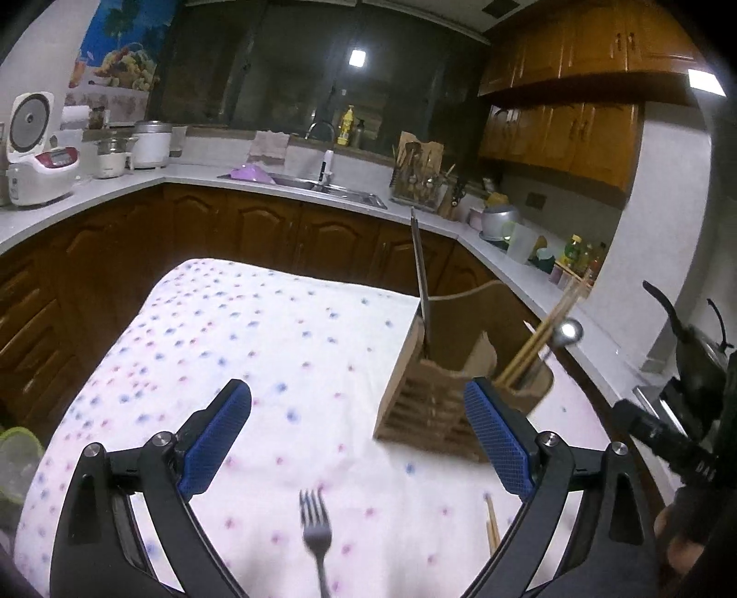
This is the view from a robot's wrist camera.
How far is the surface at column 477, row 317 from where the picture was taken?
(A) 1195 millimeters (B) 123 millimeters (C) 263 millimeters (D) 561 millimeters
C
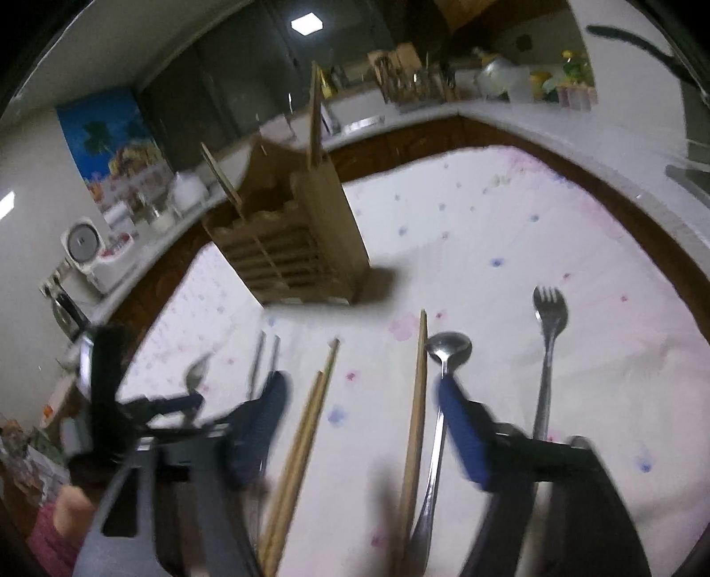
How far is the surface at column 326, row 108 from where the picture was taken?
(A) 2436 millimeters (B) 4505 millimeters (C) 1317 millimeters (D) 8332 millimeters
C
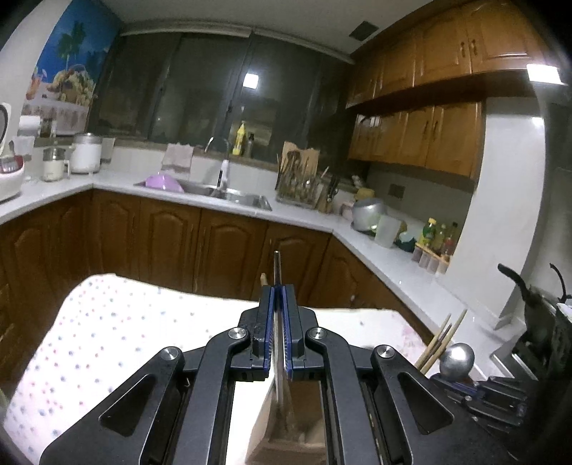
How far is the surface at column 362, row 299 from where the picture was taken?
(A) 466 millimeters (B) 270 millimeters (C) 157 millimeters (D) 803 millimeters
D
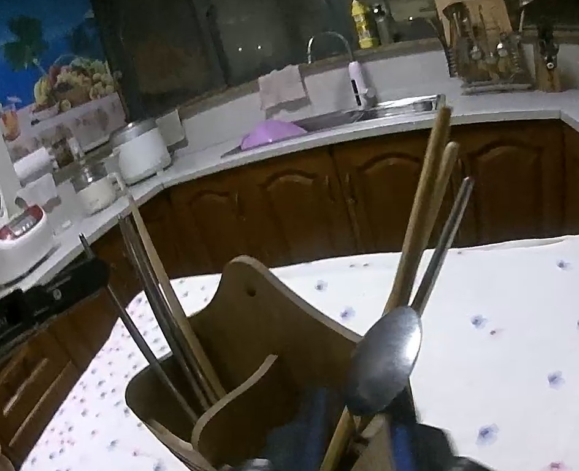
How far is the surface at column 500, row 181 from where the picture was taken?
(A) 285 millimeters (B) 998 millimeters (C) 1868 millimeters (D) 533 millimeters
B
